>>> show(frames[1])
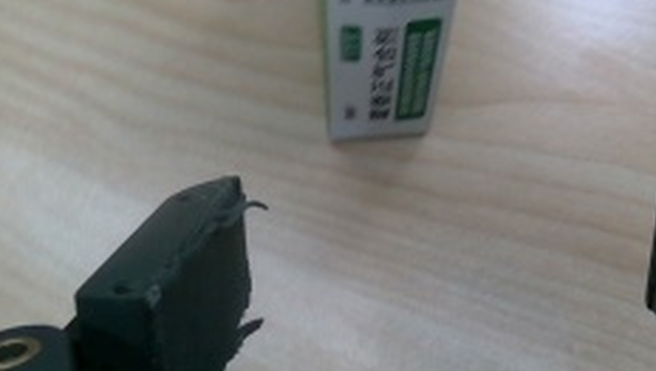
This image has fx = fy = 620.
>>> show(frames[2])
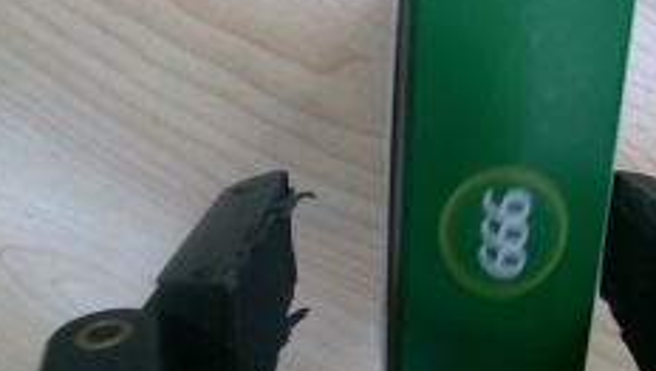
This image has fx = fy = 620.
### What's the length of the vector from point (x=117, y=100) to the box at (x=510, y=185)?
17.6 cm

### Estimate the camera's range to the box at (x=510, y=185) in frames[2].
7.4 cm

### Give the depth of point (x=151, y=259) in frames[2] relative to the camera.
23.4 cm

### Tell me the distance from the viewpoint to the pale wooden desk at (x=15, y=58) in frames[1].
18.1 cm

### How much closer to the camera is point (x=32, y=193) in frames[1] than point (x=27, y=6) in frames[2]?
5.5 cm

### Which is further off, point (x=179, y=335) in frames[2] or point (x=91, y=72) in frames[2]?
point (x=91, y=72) in frames[2]

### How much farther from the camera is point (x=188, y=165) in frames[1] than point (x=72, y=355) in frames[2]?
9.6 cm

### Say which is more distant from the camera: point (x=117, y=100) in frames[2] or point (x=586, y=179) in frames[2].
point (x=117, y=100) in frames[2]

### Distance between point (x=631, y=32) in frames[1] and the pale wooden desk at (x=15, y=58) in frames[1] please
18.7 cm

